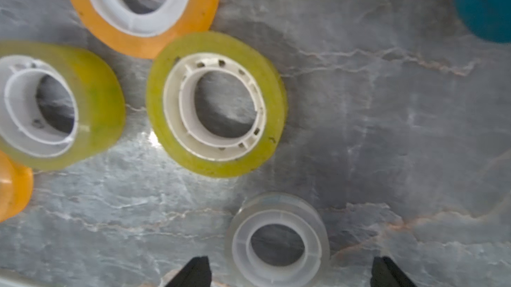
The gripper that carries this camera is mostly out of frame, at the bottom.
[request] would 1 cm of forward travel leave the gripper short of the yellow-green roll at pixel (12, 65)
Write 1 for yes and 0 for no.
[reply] 1
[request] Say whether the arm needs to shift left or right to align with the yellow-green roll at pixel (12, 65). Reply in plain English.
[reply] To bring the tool in line with the yellow-green roll at pixel (12, 65), nudge it left.
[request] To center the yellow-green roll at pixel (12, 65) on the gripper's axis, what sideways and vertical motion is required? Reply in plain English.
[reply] The sideways and vertical offset from the gripper's axis to the yellow-green roll at pixel (12, 65) is 10.2 cm to the left and 7.2 cm up.
